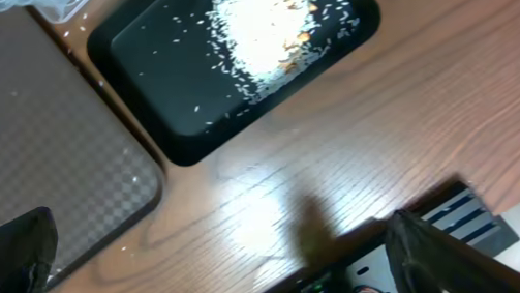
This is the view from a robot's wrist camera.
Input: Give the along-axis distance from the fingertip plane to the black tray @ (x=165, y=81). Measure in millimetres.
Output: 313 mm.
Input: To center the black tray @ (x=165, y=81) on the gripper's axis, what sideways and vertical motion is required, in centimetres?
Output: Left by 6.4 cm; down by 5.9 cm.
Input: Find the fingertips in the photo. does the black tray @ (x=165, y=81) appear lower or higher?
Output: Higher.
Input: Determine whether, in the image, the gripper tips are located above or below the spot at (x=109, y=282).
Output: Above.
